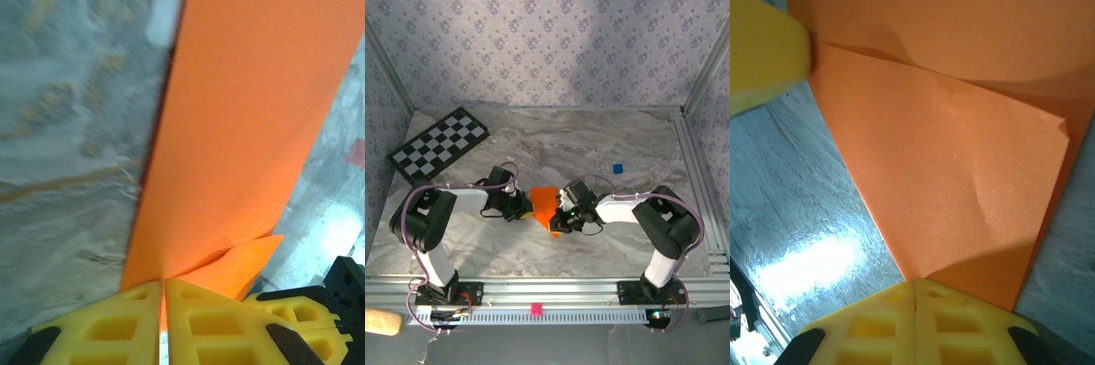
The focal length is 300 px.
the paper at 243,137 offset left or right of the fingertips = 2.5 cm to the right.
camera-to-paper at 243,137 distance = 9.0 cm.
